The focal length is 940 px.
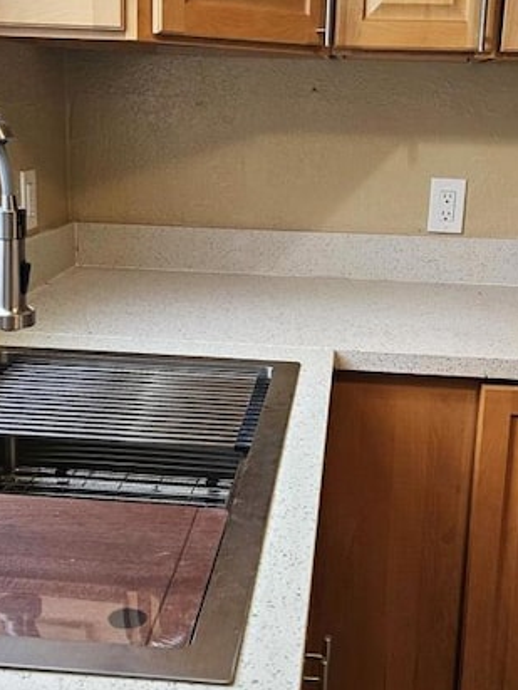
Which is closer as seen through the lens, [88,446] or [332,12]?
[88,446]

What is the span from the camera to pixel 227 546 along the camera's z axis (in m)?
0.87

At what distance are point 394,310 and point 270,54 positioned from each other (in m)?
0.54

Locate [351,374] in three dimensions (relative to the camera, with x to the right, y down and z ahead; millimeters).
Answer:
(151, 47, 1529)

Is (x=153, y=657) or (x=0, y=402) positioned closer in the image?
(x=153, y=657)

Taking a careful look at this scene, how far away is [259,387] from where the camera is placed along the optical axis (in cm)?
136

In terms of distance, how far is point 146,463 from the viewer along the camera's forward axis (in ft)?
3.89

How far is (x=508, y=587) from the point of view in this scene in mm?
1594

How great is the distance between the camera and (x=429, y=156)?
200 cm

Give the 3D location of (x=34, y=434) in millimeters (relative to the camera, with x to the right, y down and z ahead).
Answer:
(-276, 110, 1169)

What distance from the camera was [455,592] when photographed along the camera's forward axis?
1622 millimetres

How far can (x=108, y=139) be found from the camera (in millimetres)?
2077

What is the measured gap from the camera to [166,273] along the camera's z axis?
2.08 m

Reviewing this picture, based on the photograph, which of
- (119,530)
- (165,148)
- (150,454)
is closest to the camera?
(119,530)

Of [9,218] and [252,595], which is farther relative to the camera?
[9,218]

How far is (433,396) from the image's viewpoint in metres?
1.53

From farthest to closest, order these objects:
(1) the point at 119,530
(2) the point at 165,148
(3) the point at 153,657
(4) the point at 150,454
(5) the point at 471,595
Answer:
(2) the point at 165,148, (5) the point at 471,595, (4) the point at 150,454, (1) the point at 119,530, (3) the point at 153,657

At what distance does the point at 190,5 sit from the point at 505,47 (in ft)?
1.81

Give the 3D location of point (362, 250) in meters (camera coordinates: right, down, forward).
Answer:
(0.23, -0.21, 2.05)

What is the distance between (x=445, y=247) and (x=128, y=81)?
2.56ft

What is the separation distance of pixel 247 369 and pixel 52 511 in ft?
1.69

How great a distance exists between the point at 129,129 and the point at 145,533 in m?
1.34

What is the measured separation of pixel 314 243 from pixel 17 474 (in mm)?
1013
